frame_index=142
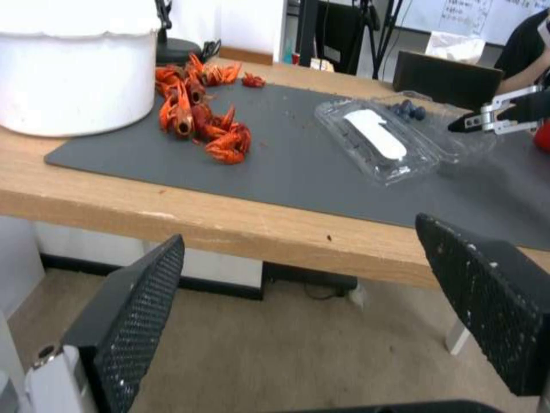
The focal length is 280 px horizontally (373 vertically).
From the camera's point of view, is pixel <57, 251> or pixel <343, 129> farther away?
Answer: Pixel <57, 251>.
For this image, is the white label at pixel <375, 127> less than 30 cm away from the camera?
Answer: No.
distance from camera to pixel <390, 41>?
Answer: 249.5 cm.
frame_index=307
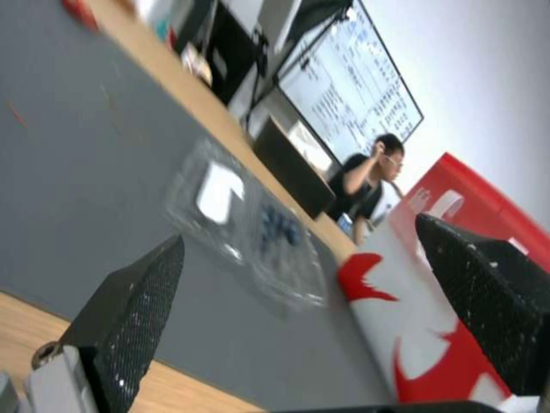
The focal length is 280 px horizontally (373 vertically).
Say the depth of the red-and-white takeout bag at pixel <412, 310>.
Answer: 46.5 cm.
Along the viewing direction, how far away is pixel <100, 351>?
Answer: 6.9 cm.
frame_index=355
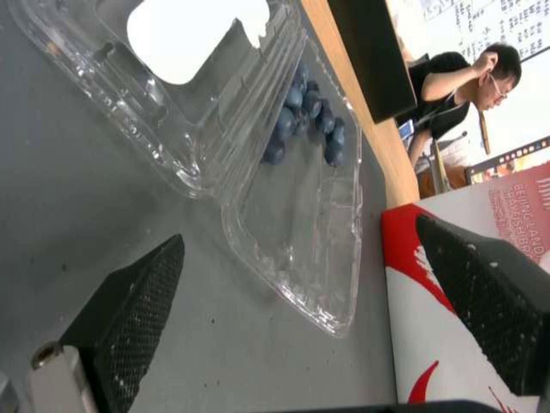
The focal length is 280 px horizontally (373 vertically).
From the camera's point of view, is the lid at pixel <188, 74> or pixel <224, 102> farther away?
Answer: Pixel <224, 102>.
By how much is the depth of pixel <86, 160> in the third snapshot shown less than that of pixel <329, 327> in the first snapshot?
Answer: 102.2 cm.
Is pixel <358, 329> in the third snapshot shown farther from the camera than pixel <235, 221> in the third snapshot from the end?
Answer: Yes.
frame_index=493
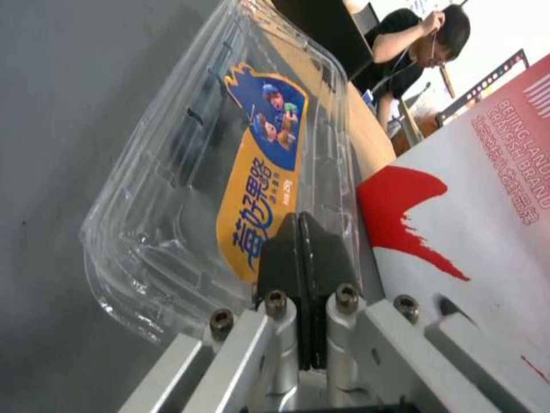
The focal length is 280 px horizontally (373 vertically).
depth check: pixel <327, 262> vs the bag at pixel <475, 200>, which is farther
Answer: The bag at pixel <475, 200>.
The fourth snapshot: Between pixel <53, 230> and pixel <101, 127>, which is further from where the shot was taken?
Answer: Pixel <101, 127>.
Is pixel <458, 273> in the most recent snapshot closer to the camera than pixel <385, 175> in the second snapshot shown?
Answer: Yes.
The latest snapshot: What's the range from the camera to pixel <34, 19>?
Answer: 12.6 cm.
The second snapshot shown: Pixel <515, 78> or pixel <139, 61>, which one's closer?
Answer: Pixel <139, 61>.
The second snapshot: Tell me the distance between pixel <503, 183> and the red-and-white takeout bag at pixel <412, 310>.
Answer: 348.9 cm.
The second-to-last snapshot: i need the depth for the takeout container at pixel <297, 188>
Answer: 25.5 cm.
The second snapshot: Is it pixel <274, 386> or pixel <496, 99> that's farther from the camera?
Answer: Pixel <496, 99>.
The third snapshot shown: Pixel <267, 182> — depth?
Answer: 21.9 cm.
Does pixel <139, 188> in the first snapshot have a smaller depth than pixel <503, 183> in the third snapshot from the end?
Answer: Yes.
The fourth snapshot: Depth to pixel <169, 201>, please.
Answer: 15.5 cm.
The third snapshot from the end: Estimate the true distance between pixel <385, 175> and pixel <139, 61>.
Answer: 173.9 cm.
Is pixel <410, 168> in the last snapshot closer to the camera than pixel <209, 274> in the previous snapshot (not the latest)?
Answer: No.
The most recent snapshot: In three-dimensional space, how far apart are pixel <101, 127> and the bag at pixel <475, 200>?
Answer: 30.4 cm.
